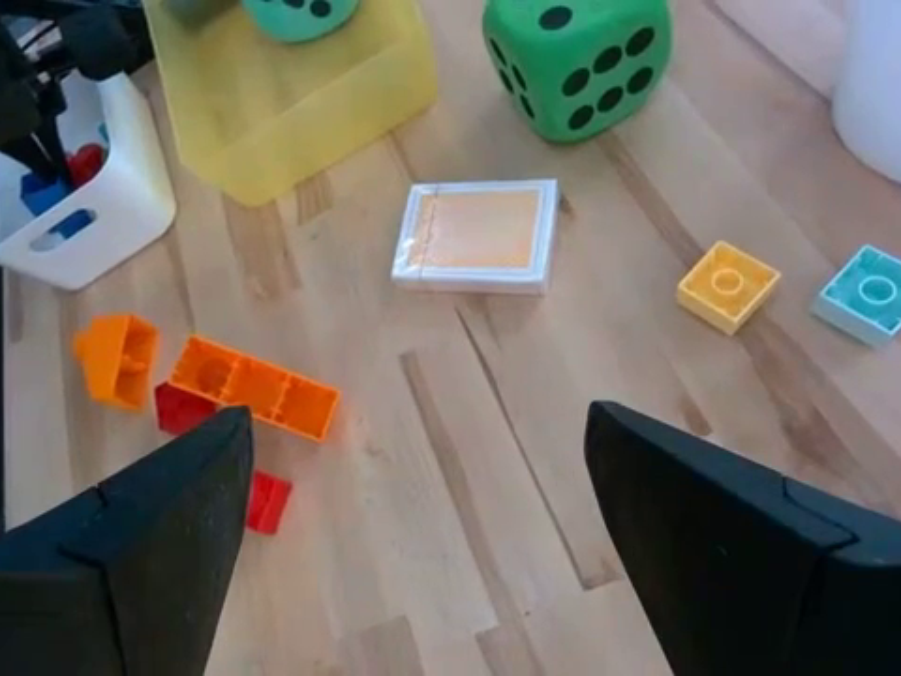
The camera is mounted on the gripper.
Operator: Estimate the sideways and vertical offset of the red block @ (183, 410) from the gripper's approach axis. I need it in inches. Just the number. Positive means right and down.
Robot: [-5.3, 5.1]
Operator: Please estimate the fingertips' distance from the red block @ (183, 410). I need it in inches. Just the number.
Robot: 12.5
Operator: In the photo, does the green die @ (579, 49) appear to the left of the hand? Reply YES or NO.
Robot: NO
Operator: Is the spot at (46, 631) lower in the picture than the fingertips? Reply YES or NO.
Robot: YES
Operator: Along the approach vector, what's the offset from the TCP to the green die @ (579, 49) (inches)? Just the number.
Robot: 9.8
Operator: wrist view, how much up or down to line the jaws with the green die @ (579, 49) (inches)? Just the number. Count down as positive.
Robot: -3.2
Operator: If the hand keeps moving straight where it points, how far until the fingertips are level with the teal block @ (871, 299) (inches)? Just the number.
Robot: 6.4
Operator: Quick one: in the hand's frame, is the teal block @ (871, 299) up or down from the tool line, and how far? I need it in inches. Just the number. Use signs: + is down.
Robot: 1.0
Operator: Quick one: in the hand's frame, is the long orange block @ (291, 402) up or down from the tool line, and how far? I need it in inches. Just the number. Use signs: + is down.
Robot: 4.3
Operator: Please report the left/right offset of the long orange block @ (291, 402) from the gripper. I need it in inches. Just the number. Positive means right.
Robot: -2.3
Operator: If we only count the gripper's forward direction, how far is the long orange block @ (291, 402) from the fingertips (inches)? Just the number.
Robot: 9.0
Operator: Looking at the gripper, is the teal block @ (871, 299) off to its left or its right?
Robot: right
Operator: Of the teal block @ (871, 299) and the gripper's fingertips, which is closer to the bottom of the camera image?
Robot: the gripper's fingertips
